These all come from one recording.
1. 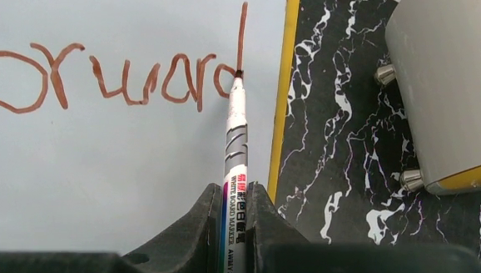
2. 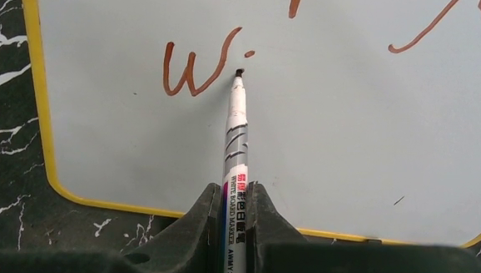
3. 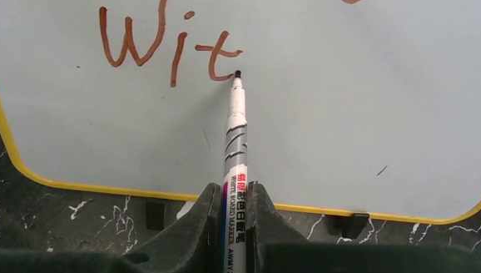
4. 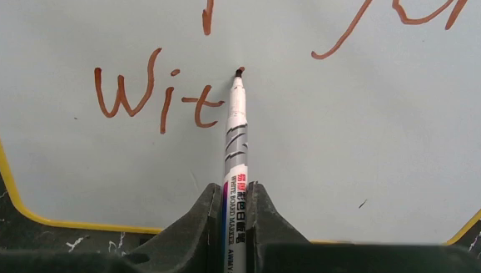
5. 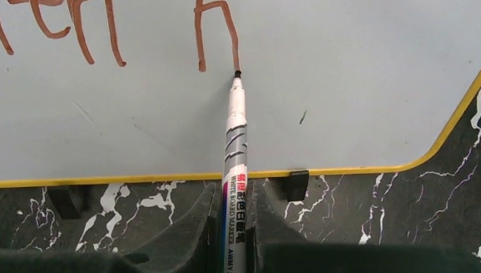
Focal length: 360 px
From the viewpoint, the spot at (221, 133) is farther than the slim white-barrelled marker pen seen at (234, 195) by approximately 10 cm.
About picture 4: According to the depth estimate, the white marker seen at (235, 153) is 15 cm from the camera.
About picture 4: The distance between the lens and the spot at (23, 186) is 24 cm.
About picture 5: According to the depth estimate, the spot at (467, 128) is 31 cm from the camera.
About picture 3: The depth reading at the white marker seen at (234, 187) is 14 cm.
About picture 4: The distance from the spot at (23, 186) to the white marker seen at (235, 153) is 17 cm.
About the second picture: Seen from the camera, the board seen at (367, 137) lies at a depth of 22 cm.
